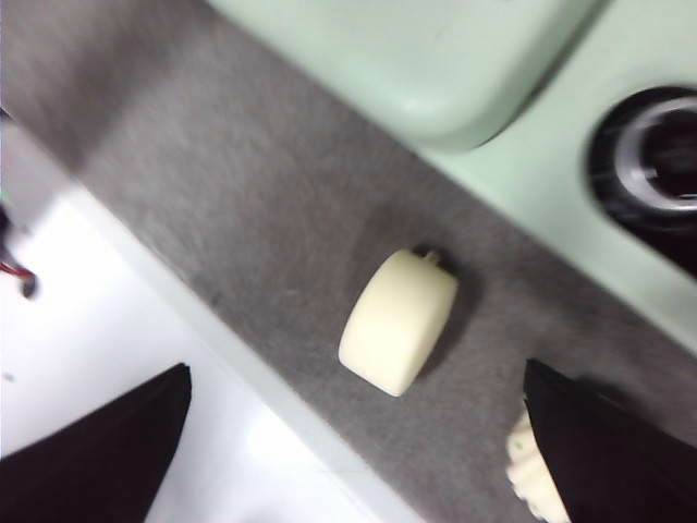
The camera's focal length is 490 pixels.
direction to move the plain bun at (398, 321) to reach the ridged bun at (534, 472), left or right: right
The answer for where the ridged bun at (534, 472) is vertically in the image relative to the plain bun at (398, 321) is down.
